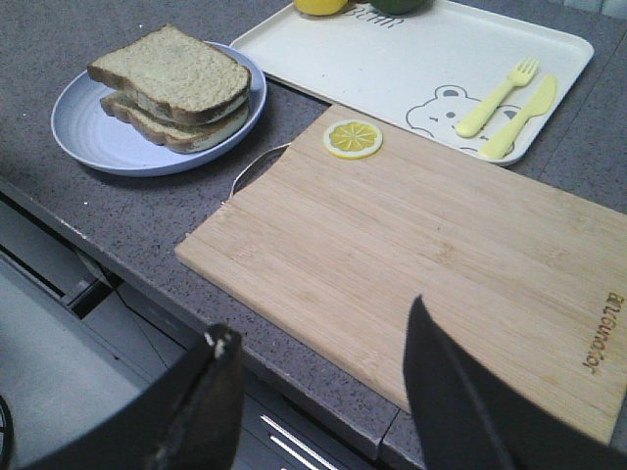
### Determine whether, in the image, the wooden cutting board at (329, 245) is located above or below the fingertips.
above

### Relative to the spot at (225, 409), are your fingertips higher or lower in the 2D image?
higher

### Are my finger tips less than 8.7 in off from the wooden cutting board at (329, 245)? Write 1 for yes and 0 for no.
0

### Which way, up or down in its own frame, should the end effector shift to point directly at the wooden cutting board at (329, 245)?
down

